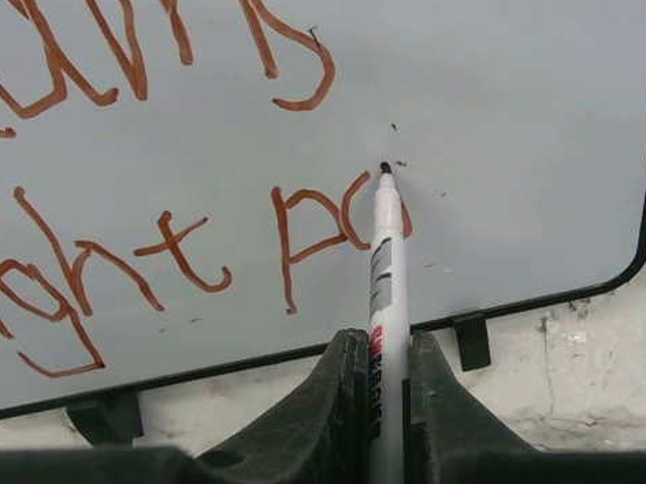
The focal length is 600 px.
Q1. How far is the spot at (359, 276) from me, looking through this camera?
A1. 22.2 centimeters

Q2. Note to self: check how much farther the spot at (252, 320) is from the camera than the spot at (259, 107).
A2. 5.5 centimeters

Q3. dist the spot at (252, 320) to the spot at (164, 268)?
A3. 3.9 centimeters

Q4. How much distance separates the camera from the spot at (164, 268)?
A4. 21.6 centimeters

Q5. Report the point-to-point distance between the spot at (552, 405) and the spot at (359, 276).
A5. 11.1 centimeters

